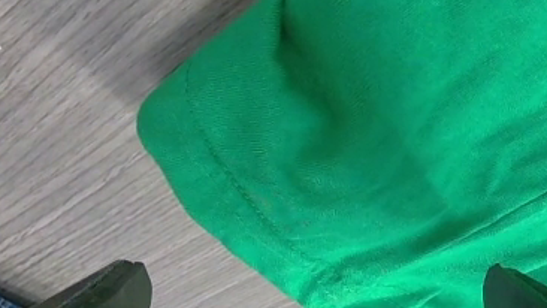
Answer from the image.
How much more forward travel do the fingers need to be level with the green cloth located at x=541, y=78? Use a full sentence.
Projected onto the approach axis, the distance from the fingertips to the green cloth located at x=541, y=78 comes to 2.4 centimeters.
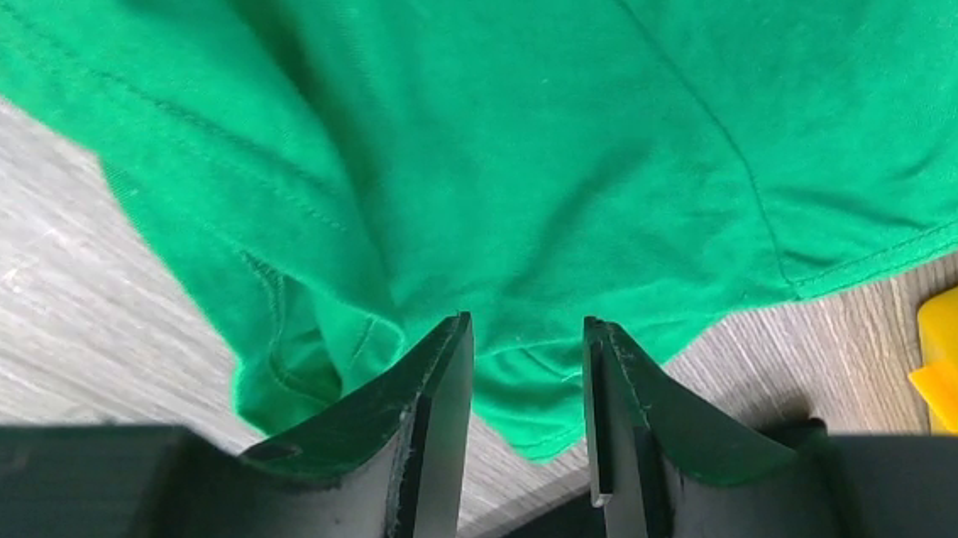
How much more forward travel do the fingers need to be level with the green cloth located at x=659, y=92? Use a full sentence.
Projected onto the approach axis, the distance from the fingertips to the green cloth located at x=659, y=92 comes to 4.9 centimeters.
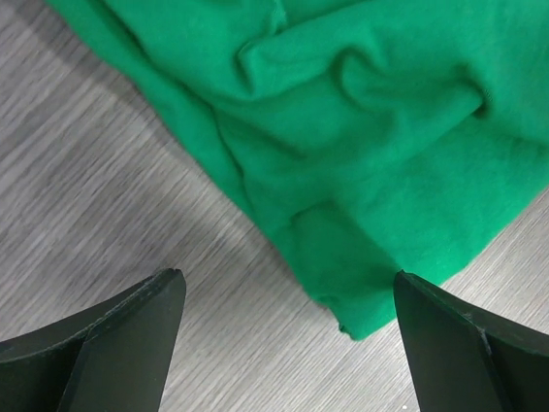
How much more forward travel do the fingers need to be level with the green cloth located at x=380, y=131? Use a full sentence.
Projected onto the approach axis, the distance from the fingertips to the green cloth located at x=380, y=131 comes to 2.0 centimeters.
